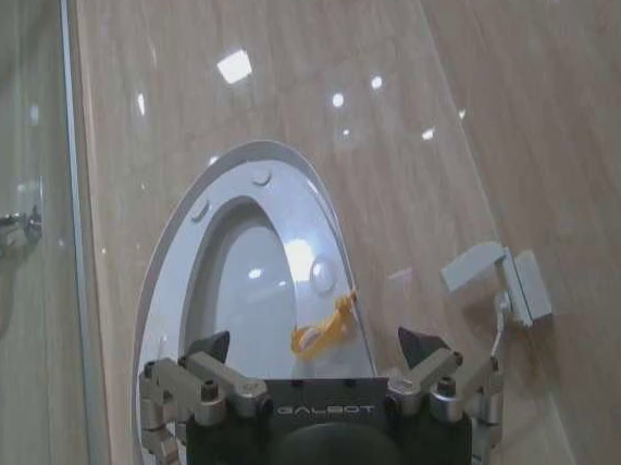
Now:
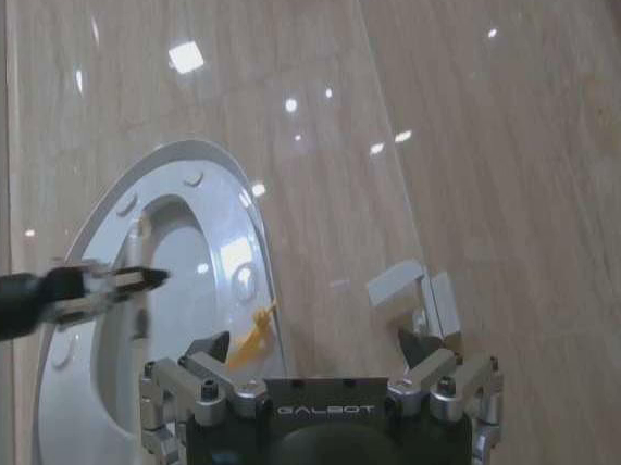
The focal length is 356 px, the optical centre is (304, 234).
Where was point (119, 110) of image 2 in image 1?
[181, 124]
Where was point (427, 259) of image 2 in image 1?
[507, 239]
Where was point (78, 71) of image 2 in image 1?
[141, 94]
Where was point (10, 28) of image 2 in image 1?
[84, 64]
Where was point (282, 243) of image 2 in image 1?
[346, 236]
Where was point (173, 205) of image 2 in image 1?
[244, 206]
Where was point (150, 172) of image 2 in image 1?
[219, 177]
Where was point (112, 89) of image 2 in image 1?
[174, 105]
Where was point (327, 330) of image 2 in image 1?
[399, 321]
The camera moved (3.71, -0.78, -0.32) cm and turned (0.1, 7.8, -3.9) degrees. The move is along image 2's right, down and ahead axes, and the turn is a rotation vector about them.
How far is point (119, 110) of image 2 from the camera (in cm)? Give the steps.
Same point in image 1: (181, 124)
Lens distortion: small, but non-square pixels can throw off triangulation
Depth ≈ 95.6 cm
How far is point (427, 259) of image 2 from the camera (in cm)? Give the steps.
Same point in image 1: (507, 239)
Lens distortion: small
With the camera's turn undone = (507, 239) rotated by (-0.1, -7.8, 3.9) degrees = (446, 251)
Parallax in x = 446 - 427 = 19 px
Pixels from centre = 446 - 304 = 142 px
Depth = (focal length × move right - pixels from centre × move ahead) / parallax = (356 × 3.71 - 142 × (-0.32)) / 19 = (1320.76 - (-45.44)) / 19 = 1366.2 / 19 = 71.9 cm
